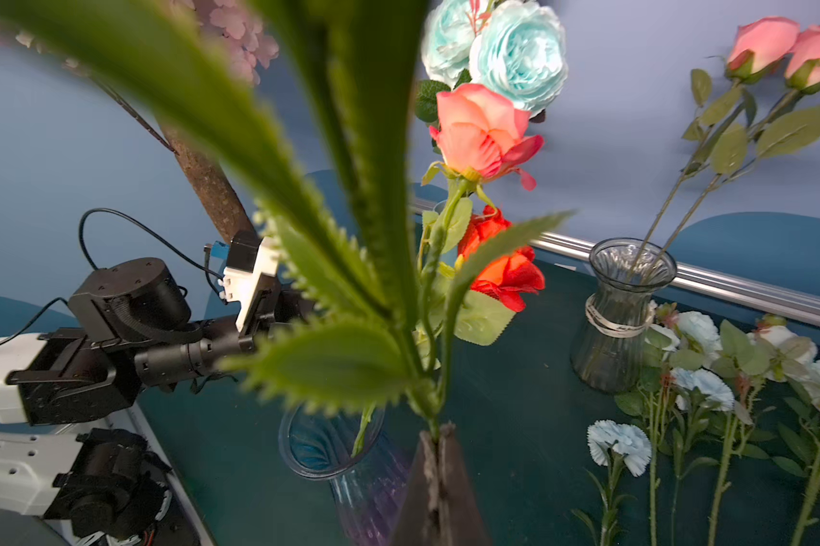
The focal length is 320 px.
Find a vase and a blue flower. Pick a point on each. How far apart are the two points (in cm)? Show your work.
Vase: at (609, 341), depth ≈ 45.0 cm
Blue flower: at (519, 65), depth ≈ 23.8 cm
Gap in the image plane ≈ 29.5 cm
Depth gap = 45.0 − 23.8 = 21.2 cm
Distance = √(gap in the image plane² + depth gap²) = √(29.5² + 21.2²) = 36.3 cm
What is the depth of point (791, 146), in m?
0.336
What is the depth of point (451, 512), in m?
0.070
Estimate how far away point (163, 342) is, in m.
0.321
